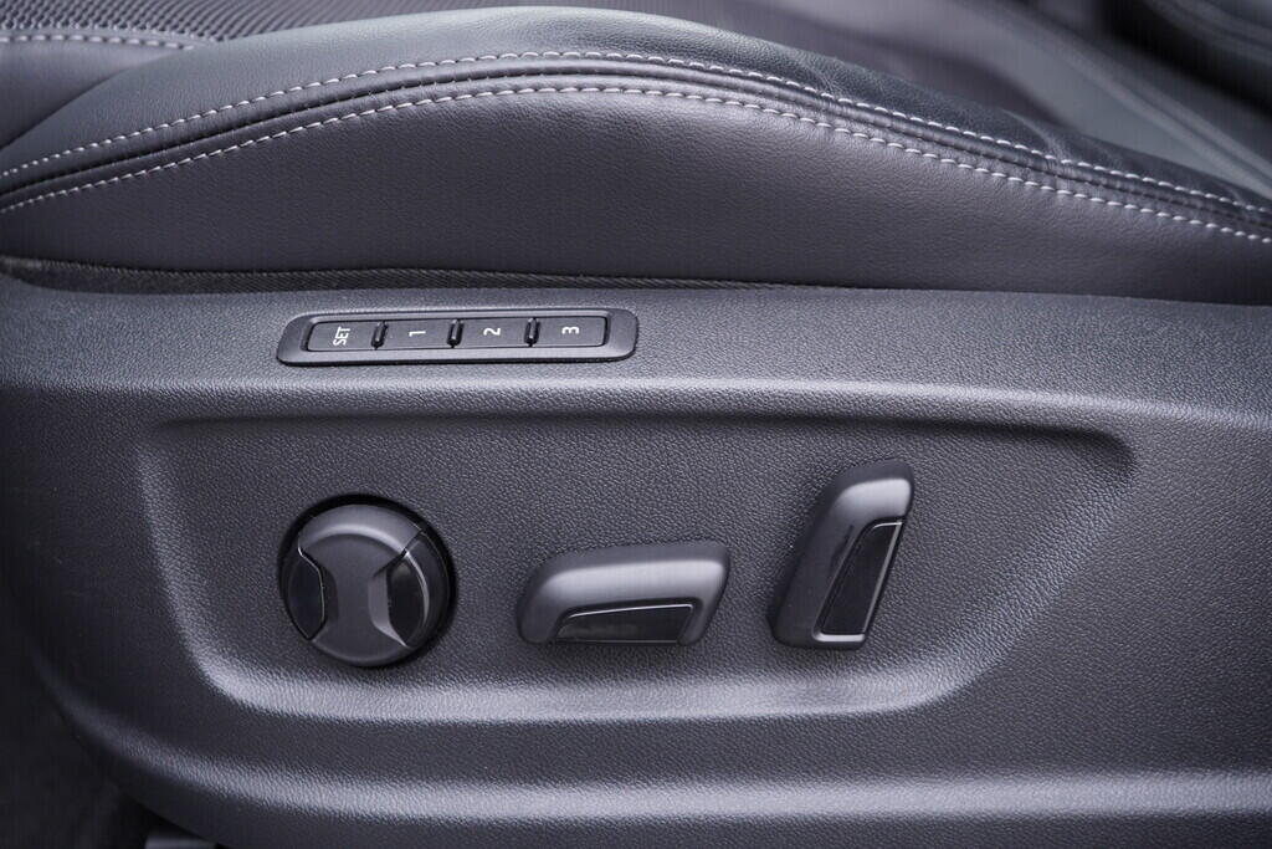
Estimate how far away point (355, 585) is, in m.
0.339
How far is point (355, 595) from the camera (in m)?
0.339
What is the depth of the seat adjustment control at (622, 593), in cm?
33.8
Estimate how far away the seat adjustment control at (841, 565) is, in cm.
33.0
